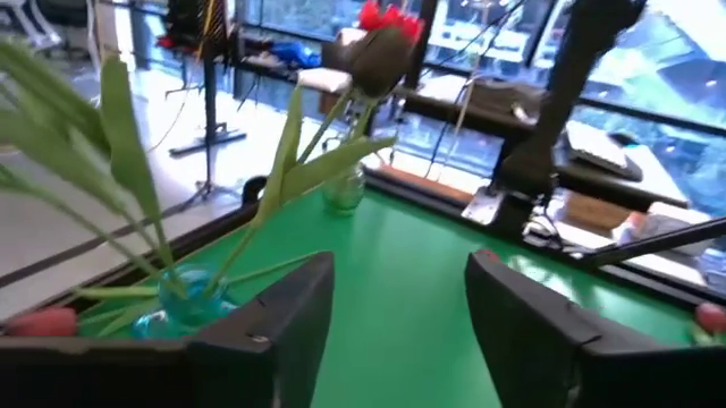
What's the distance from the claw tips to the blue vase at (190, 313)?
0.202 m
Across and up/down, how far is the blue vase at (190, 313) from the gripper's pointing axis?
0.133 m left and 0.100 m down
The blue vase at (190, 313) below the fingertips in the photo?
yes
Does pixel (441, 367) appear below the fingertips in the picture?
yes
